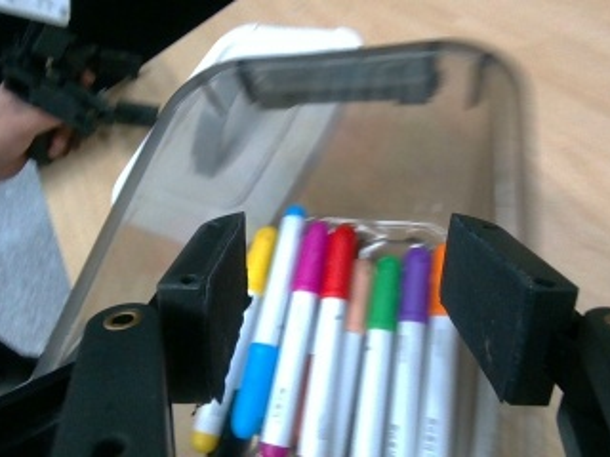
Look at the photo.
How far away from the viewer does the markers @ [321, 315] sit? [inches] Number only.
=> 9.3
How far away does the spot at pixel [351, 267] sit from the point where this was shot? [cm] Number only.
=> 25.0
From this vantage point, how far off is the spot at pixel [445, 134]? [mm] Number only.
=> 208
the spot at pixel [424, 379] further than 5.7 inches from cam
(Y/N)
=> Y
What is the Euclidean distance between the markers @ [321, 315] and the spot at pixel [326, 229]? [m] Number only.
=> 0.055
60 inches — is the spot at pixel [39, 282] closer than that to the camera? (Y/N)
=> Y
